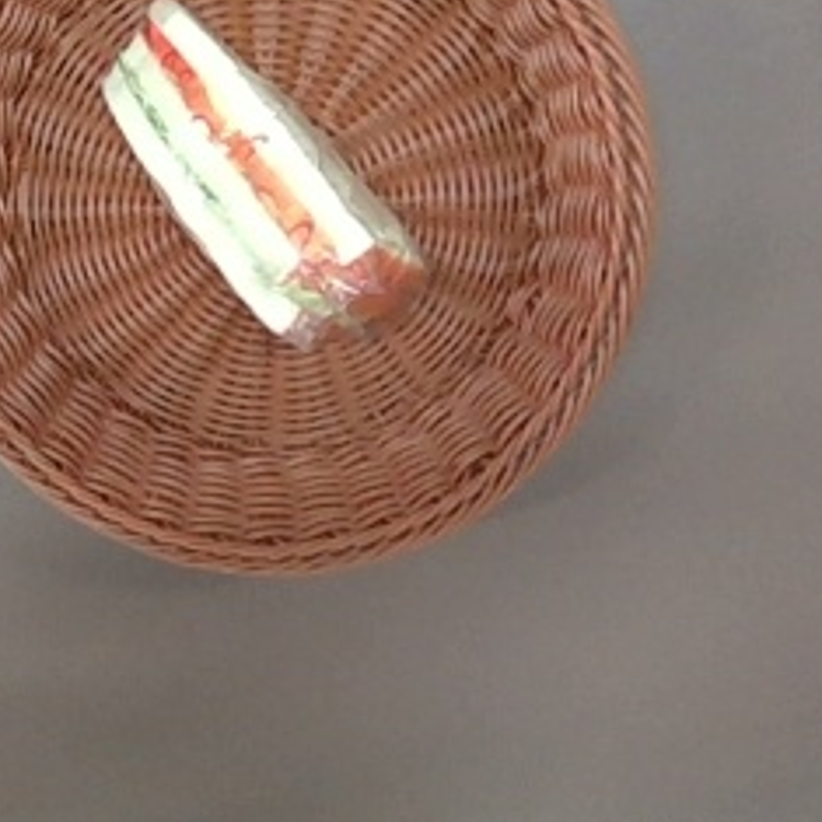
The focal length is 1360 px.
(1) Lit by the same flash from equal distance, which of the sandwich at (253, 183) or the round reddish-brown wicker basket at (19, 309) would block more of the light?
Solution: the round reddish-brown wicker basket
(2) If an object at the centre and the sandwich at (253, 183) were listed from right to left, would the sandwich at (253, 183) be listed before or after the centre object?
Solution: after
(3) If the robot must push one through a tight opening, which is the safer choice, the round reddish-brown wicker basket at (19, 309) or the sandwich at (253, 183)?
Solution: the sandwich
